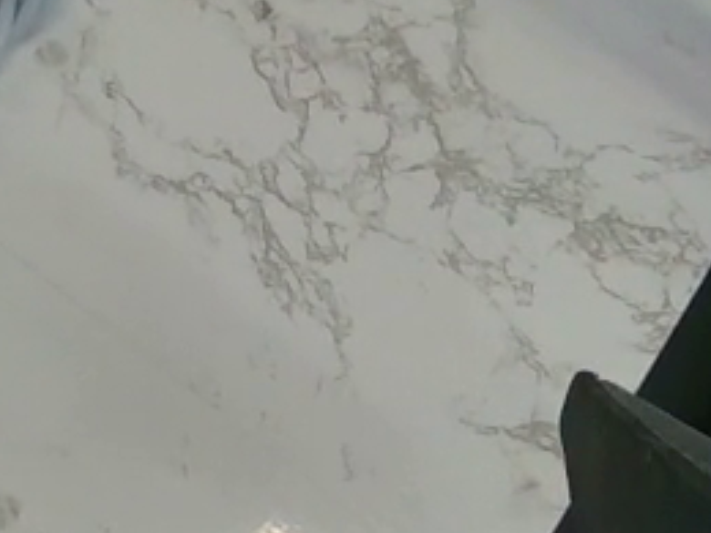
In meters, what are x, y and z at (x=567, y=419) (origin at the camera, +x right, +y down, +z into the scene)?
(0.029, 0.021, 0.150)

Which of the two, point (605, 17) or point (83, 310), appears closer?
point (83, 310)

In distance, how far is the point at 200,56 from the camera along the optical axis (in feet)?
1.53

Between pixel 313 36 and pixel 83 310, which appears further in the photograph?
pixel 313 36

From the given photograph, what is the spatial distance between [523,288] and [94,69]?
0.20 m

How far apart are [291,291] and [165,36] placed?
0.424ft

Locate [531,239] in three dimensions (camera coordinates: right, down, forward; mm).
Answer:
(75, -12, 468)

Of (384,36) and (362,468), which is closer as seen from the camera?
(362,468)

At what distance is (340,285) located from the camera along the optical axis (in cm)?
43.8

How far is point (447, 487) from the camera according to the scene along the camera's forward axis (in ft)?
1.36

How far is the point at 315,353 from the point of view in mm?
424

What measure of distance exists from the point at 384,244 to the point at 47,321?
141 mm

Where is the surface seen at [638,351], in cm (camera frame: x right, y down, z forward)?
(11.7, 3.5, 45.8)

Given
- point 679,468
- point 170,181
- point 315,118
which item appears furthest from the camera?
point 315,118

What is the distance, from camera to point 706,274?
0.48m

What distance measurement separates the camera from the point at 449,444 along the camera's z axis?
42.2 centimetres

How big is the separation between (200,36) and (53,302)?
140 millimetres

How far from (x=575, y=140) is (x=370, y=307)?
0.432ft

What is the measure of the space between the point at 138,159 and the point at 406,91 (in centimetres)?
12.5

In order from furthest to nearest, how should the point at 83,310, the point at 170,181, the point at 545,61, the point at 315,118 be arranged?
1. the point at 545,61
2. the point at 315,118
3. the point at 170,181
4. the point at 83,310

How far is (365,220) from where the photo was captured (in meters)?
0.45

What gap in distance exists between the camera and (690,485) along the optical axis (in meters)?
0.11

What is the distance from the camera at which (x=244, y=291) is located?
42.7 cm
